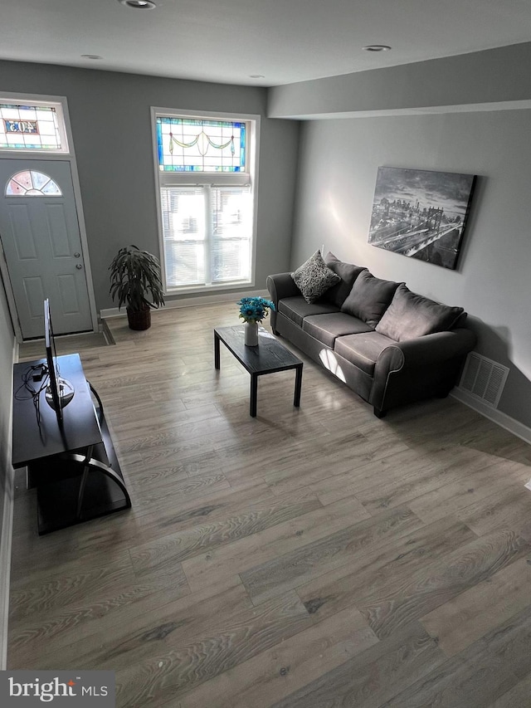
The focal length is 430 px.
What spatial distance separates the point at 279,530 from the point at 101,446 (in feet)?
4.71

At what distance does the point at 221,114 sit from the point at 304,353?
9.87ft

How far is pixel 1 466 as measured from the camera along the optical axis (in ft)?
8.63

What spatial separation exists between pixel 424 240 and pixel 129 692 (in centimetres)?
397

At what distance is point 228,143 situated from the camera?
17.9 feet

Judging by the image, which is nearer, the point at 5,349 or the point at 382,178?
the point at 5,349

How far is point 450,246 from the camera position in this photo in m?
3.83

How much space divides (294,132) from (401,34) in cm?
348

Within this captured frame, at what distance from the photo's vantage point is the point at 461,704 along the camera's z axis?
182 cm

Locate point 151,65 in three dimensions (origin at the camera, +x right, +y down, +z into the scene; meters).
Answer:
(-1.04, -2.63, 3.95)

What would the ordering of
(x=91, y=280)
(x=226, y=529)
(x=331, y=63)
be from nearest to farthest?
(x=226, y=529) → (x=331, y=63) → (x=91, y=280)

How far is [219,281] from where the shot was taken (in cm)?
607

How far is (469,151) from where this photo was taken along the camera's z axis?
358 cm

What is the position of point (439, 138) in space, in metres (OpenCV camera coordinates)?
(1.54, -1.91, 3.83)

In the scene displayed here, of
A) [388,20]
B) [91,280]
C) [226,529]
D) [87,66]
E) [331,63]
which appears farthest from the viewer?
[91,280]

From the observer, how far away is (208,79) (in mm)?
4680

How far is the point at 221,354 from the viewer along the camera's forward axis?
4.68 meters

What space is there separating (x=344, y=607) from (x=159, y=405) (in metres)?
2.19

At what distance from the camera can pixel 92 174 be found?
15.4 feet

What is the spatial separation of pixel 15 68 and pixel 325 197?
3463mm

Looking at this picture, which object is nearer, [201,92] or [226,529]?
[226,529]

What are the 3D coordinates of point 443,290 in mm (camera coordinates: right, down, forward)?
(1660, -588, 4039)

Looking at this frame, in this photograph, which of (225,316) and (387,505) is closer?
(387,505)
